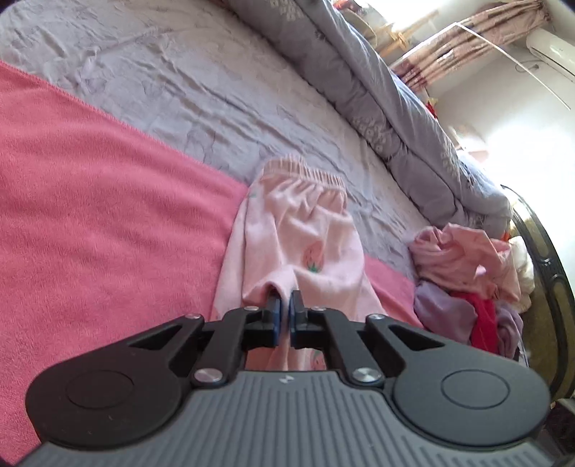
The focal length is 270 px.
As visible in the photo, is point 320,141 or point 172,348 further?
point 320,141

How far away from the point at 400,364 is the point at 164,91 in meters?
0.30

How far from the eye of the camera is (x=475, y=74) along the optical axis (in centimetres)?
168.2

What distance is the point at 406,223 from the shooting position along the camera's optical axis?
0.66 meters

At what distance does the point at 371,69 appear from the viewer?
608 millimetres

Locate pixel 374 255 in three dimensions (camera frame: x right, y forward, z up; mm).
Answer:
(134, 412, -35)

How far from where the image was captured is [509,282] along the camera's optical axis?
45.2cm

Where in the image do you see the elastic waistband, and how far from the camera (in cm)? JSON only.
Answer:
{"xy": [302, 172], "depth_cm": 27.9}

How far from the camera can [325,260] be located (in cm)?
24.3

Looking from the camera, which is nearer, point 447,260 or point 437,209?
point 447,260

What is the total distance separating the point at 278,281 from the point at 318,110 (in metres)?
0.51

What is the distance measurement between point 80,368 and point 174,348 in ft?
0.10

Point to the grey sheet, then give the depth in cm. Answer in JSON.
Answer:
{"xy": [180, 90], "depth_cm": 25.2}

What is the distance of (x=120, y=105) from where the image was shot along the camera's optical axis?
7.28 inches

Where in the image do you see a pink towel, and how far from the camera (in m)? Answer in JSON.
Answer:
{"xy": [90, 223], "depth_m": 0.129}

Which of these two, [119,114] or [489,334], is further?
[489,334]

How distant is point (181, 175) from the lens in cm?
20.1

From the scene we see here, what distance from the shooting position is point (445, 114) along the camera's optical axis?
6.163 feet

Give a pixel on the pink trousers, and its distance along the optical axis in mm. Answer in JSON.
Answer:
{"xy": [306, 248], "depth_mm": 235}

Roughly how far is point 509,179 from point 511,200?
19.2 cm

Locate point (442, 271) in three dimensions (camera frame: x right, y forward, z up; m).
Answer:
(0.321, 0.495, -0.080)
